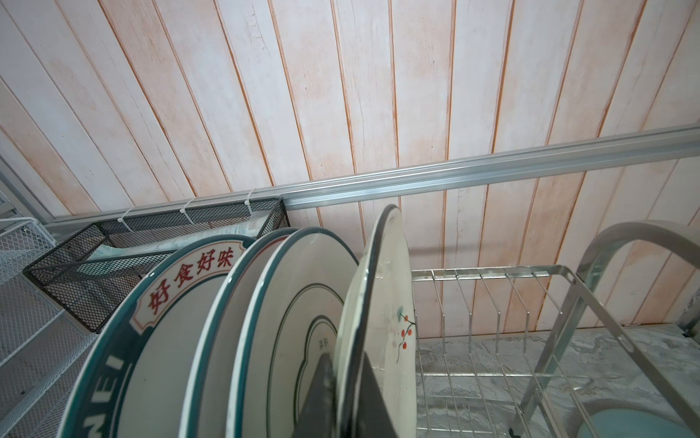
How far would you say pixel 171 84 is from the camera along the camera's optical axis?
34.4cm

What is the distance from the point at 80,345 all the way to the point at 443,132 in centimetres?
64.3

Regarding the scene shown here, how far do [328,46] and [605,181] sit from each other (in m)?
0.46

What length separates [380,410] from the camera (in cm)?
6.6

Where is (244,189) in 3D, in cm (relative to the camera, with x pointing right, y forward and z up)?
(-16.8, 41.9, 5.7)

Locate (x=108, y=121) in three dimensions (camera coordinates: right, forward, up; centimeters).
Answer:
(-35.2, 36.8, 14.7)

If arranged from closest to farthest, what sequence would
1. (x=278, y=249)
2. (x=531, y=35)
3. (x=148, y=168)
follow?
(x=278, y=249) → (x=531, y=35) → (x=148, y=168)

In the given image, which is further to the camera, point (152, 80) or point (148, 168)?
point (148, 168)

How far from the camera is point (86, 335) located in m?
0.40

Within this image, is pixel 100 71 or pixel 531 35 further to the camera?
pixel 100 71

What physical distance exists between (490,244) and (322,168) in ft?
1.09

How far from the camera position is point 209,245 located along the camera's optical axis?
0.16m

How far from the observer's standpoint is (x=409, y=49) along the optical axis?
0.31 metres

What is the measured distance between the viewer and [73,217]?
441 mm

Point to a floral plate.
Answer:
[387, 288]

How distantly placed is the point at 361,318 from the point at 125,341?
0.375 feet

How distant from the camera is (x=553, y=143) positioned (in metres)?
0.36

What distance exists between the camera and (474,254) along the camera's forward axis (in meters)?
0.46

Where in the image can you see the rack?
(644, 232)
